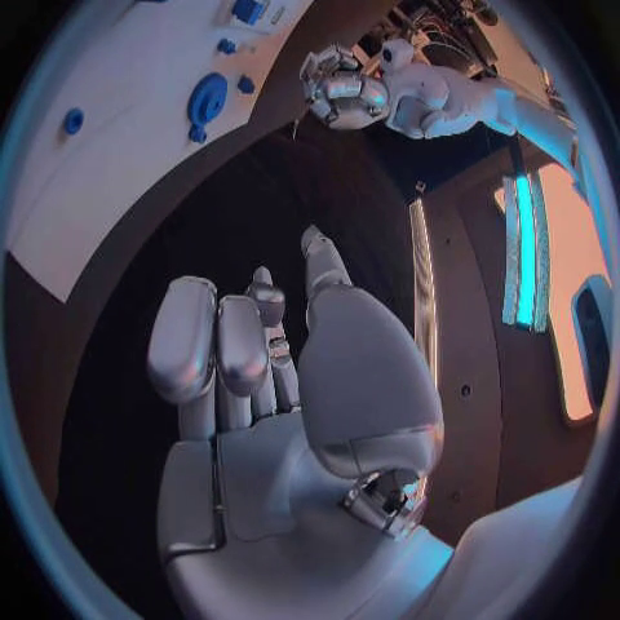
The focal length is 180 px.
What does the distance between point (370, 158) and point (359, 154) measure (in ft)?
0.90

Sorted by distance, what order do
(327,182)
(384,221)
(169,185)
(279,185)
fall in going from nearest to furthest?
(169,185) < (279,185) < (327,182) < (384,221)

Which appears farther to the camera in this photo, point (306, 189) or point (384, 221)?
point (384, 221)

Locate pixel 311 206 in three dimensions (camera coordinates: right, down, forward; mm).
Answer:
(38, -480, 925)

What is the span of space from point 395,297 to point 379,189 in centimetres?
100.5

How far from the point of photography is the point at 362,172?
1.44 m

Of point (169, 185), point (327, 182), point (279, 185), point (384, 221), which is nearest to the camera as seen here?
point (169, 185)

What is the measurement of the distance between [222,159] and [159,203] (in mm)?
183

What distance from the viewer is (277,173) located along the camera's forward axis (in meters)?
0.81

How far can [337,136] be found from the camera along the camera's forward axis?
1.33 metres

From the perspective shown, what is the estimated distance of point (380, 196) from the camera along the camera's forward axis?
61.65 inches

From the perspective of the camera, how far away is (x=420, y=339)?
1404mm

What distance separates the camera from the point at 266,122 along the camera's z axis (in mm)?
355

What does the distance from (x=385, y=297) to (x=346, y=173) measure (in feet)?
2.87

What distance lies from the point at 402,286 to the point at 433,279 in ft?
1.87

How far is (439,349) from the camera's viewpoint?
4.317 ft

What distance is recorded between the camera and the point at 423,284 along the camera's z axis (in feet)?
5.34

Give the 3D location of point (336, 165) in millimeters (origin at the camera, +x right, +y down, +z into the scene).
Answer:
(248, -919, 1182)

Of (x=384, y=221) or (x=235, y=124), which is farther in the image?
(x=384, y=221)

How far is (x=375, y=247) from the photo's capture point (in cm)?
127.4

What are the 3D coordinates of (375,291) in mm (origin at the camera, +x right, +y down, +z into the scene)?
(490, -109, 1154)

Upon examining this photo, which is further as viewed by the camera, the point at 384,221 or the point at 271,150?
the point at 384,221

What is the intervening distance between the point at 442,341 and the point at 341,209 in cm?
132.1
